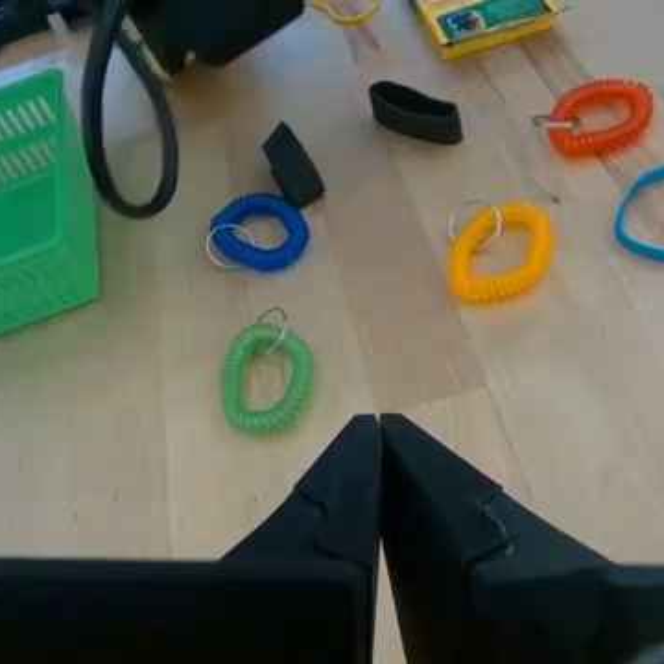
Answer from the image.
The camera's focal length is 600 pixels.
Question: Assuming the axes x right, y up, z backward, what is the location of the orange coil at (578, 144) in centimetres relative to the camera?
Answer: [13.1, 9.7, -29.9]

